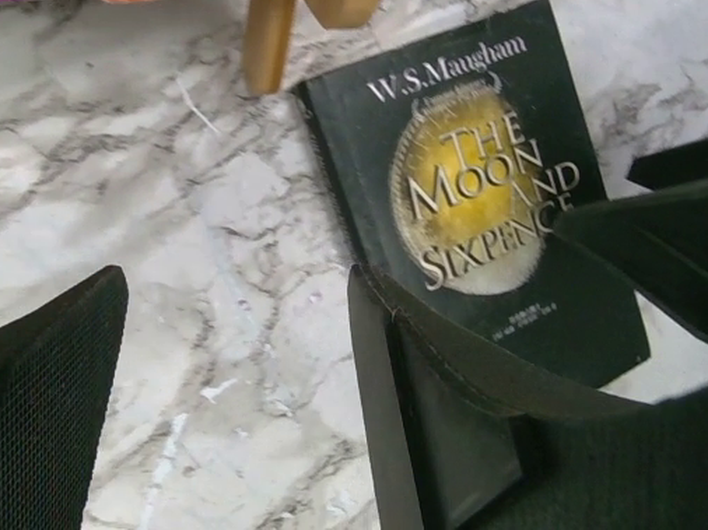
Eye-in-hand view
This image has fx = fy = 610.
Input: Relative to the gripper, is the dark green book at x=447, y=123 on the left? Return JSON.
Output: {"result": false}
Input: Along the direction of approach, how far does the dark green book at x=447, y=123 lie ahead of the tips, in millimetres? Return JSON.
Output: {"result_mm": 145}
